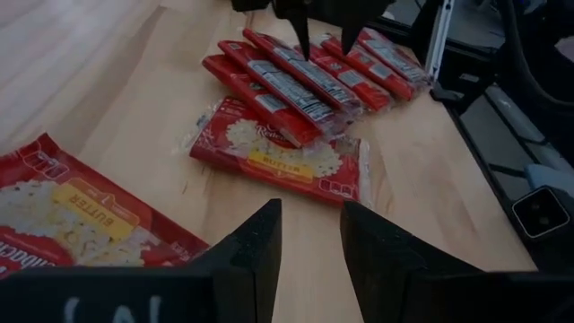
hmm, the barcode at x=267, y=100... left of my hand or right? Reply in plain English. Left, that's it.
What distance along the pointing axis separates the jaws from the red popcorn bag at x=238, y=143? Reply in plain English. 163 millimeters along the approach axis.
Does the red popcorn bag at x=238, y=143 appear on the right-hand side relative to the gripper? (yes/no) No
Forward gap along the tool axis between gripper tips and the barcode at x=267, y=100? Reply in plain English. 208 millimeters ahead.
